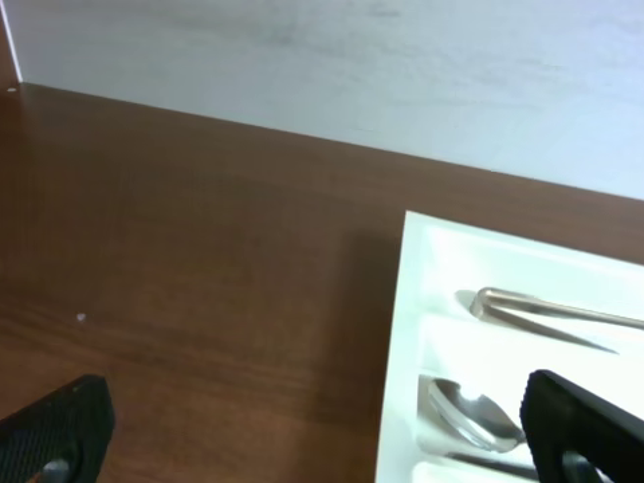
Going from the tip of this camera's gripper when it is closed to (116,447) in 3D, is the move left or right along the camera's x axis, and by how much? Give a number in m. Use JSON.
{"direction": "left", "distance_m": 0.114}

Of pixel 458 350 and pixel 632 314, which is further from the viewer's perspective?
pixel 632 314

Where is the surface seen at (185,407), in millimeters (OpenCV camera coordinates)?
(-84, 102, 266)

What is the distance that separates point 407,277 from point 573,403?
9.16 inches

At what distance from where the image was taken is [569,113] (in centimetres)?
54.3

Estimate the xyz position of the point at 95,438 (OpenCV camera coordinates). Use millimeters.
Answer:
(-47, 41, 89)

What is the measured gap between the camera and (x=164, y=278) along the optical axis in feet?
1.15

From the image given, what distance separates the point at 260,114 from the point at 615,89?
1.472 ft

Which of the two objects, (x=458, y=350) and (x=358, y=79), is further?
(x=358, y=79)

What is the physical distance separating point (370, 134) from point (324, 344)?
0.37 meters

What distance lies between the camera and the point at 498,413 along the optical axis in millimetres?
280

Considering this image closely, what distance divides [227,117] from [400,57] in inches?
10.00

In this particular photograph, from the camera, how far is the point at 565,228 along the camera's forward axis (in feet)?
1.64

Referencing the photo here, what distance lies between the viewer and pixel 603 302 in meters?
0.37

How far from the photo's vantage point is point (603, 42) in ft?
1.62

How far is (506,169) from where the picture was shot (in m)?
0.60

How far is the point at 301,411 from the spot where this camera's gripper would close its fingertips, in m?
0.19

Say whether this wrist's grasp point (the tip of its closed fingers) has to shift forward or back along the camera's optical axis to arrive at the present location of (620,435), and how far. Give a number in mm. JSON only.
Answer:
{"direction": "back", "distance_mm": 29}

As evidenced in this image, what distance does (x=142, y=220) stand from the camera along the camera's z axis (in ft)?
1.35

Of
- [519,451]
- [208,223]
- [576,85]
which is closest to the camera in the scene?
[519,451]

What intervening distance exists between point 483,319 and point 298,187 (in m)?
0.25

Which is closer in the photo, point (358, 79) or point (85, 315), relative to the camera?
point (85, 315)

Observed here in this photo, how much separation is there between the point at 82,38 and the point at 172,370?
539mm

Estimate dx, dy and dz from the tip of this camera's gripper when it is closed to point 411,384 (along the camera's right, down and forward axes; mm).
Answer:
(51, 45, 146)

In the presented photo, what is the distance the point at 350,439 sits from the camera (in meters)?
0.26

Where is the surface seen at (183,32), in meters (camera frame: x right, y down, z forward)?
(-0.184, -0.276, 0.573)

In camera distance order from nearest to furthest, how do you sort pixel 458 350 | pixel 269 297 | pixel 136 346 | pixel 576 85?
pixel 136 346, pixel 458 350, pixel 269 297, pixel 576 85
